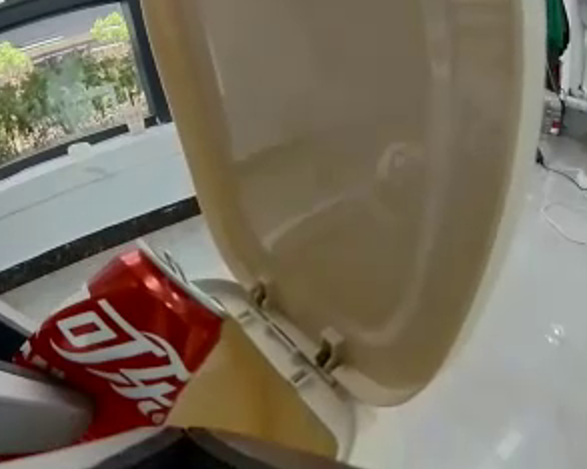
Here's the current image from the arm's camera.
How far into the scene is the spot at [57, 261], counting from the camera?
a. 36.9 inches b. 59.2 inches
a
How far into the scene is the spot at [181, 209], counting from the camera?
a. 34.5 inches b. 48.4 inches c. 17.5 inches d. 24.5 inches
b
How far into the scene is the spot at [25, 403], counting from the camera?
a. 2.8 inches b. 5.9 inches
a
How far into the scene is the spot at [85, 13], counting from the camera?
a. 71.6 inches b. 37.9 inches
b
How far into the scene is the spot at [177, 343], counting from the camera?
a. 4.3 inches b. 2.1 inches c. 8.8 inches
a
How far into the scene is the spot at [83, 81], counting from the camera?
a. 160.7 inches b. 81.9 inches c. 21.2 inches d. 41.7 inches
d
